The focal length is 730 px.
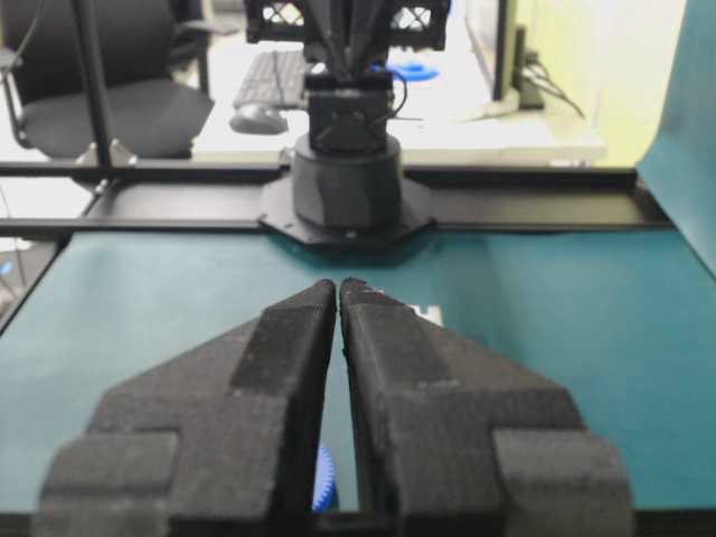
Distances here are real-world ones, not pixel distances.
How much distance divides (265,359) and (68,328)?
0.577m

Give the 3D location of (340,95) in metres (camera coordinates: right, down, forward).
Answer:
(-0.011, -0.161, 0.640)

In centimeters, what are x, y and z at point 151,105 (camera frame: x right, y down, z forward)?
(-54.1, -46.4, 194.7)

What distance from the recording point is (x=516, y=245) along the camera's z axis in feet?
2.554

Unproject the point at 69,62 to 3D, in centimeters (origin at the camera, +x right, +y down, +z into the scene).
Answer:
(-77.8, -59.5, 199.3)

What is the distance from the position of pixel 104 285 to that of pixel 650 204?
0.630 m

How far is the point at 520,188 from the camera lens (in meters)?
0.906

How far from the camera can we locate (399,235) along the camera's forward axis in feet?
2.463

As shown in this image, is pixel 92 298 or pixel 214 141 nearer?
pixel 92 298

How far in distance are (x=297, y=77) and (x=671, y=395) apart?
0.936 m

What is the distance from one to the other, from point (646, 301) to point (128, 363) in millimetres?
473

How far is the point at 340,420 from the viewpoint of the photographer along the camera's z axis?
20.81 inches

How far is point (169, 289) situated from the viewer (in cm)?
68.9

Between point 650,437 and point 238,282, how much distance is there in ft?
1.267

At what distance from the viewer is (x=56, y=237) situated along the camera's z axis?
30.67 inches

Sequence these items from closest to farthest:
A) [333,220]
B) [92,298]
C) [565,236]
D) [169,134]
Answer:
[92,298] → [333,220] → [565,236] → [169,134]

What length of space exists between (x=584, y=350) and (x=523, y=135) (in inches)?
21.73

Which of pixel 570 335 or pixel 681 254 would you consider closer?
pixel 570 335

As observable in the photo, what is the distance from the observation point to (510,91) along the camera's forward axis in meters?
1.215

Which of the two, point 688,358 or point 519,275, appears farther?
point 519,275

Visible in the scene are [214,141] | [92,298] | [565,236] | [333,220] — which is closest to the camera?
[92,298]

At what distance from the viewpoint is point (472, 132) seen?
110.3 cm

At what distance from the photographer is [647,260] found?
2.489 feet
